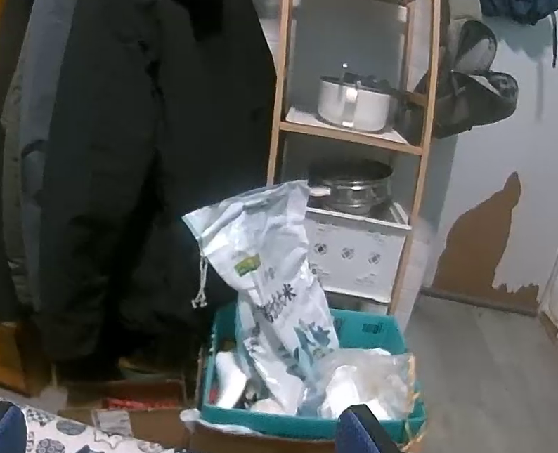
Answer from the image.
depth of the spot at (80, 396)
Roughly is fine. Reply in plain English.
I'd say 83 cm.
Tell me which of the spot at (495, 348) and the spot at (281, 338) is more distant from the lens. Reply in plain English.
The spot at (495, 348) lies farther out.
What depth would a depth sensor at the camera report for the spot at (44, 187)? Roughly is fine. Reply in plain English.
Roughly 58 cm.
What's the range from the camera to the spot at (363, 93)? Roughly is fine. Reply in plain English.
Estimated at 79 cm.
